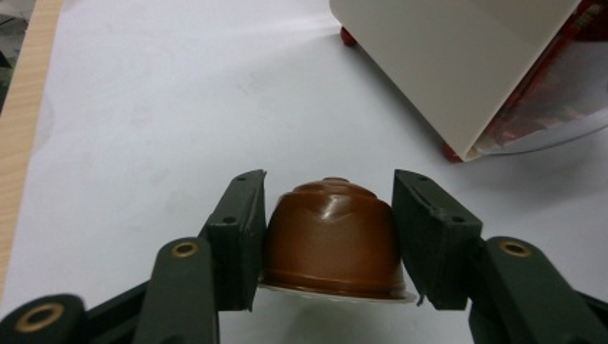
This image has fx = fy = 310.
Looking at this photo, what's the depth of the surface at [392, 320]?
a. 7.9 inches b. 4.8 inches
b.

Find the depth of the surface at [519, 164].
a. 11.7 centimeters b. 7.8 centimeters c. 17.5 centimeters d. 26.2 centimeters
c.

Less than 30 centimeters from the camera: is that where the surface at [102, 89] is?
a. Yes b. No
a.

